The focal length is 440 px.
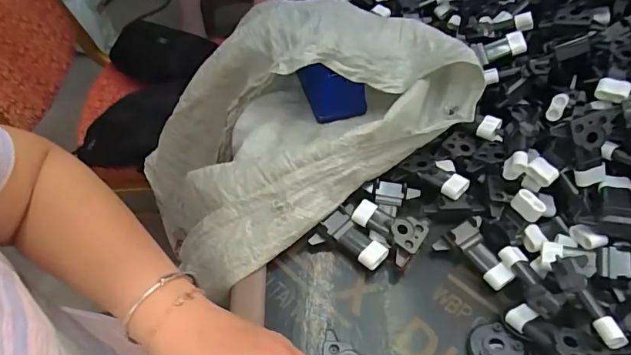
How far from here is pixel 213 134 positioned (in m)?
0.641

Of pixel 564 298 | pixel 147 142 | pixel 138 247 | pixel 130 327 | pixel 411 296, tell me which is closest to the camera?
pixel 130 327

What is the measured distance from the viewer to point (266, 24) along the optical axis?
20.70 inches

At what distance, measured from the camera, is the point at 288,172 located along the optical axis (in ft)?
1.335

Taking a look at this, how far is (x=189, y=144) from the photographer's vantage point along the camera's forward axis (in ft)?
2.196

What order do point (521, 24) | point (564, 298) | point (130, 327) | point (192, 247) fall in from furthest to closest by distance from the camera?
1. point (521, 24)
2. point (192, 247)
3. point (564, 298)
4. point (130, 327)

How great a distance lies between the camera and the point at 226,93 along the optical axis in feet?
1.918

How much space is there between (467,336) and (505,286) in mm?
61

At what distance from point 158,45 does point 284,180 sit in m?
0.766

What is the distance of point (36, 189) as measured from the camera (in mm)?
327

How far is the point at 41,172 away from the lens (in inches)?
13.20

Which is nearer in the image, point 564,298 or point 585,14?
point 564,298

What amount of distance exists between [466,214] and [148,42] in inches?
34.42

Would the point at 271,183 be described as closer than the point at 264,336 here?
No

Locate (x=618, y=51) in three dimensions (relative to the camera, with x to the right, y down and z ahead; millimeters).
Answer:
(286, -119, 431)

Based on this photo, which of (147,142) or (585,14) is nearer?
(585,14)

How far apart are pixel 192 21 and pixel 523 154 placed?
1.602 meters

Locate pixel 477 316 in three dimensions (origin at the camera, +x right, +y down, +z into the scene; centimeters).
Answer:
(13.9, 11.9, 38.3)

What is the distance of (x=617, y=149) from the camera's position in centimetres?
40.3

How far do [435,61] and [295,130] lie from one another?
0.170 m

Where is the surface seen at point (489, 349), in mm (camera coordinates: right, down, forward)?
(140, 138, 360)

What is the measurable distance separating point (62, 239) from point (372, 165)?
0.269 metres

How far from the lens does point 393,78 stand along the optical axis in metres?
0.499
